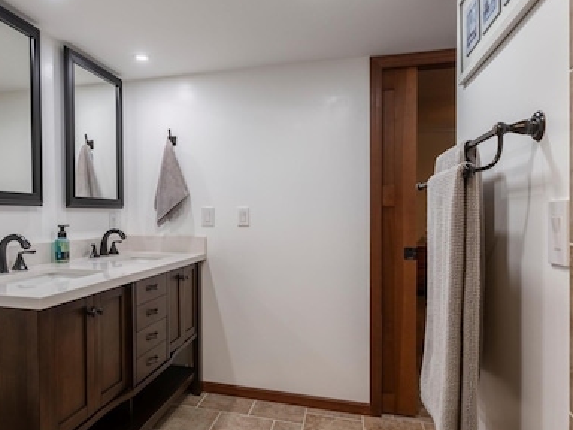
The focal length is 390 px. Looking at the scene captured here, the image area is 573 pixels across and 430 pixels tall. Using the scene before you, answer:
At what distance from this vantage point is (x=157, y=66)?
2395mm

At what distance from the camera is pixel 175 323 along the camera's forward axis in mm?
2167

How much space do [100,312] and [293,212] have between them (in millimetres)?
1385

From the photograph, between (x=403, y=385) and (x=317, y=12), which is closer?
(x=317, y=12)

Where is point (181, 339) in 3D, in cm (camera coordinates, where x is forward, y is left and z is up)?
(226, 65, -76)

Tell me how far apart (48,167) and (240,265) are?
1.31m

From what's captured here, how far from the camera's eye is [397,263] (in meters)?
2.47

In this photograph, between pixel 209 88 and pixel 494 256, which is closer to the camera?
pixel 494 256

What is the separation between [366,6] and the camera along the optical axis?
1864mm

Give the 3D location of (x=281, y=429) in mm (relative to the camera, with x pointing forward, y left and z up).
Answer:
(2194, 51, -1206)

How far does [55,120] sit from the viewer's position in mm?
1957

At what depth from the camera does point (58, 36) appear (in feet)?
6.27

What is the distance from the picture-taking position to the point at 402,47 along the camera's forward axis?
234 cm

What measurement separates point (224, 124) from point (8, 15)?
1333mm

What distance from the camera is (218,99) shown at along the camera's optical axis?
2.56m

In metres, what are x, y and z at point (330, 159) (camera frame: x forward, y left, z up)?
(2.48, -0.24, 0.35)

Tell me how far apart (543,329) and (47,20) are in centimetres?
228

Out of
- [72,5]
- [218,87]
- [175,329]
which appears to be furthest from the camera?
[218,87]

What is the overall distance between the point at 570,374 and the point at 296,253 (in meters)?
1.72

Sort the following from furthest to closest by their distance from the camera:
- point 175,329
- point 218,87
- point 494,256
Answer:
1. point 218,87
2. point 175,329
3. point 494,256

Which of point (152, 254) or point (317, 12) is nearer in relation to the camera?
point (317, 12)

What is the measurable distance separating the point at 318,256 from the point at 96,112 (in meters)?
1.68

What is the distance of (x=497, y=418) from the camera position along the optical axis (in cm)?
129
